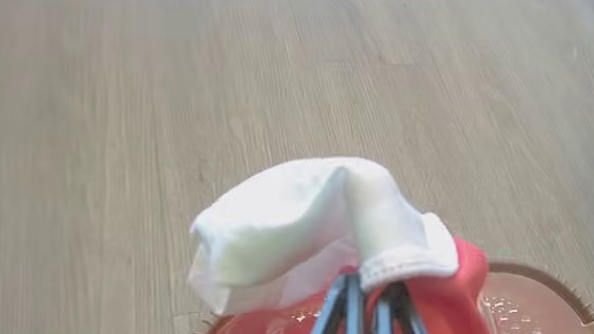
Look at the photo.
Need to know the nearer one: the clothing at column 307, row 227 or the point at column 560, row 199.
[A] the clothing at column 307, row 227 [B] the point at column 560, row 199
A
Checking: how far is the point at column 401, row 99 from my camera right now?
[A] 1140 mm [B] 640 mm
B
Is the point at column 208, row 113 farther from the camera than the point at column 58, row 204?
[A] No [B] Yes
B
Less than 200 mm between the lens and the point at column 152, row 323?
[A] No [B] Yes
A
